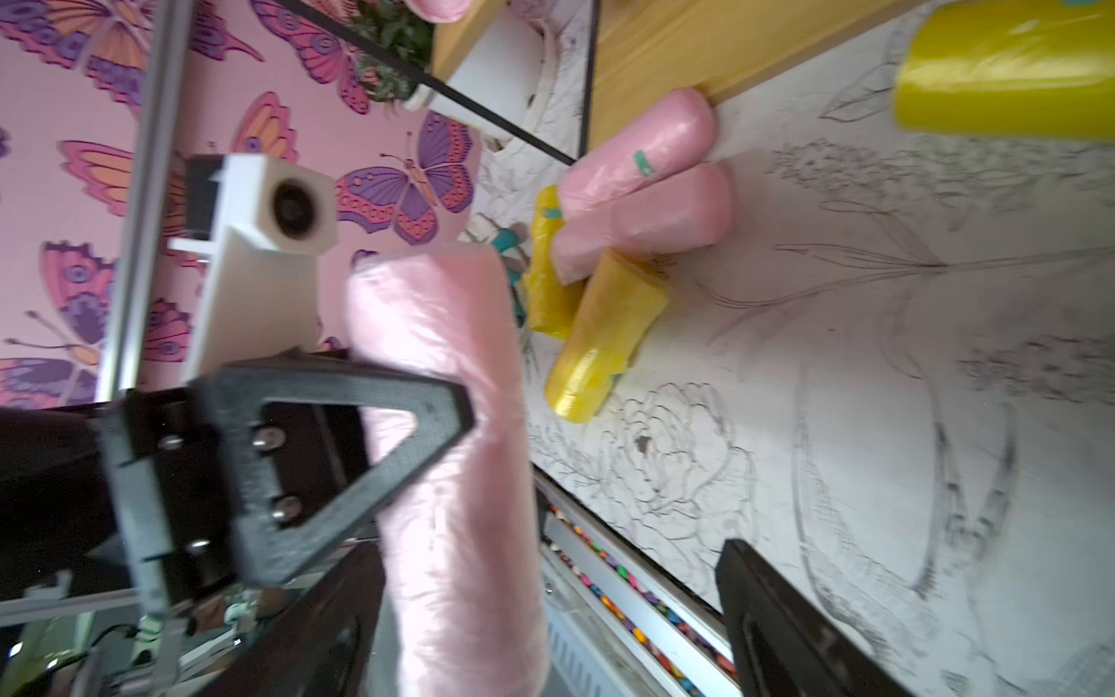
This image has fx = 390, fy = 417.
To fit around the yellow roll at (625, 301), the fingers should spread 5.1 centimetres.
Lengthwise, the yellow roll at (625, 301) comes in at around 13.4 centimetres.
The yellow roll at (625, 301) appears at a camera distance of 29.1 centimetres.
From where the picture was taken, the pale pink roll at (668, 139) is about 28.5 centimetres away.
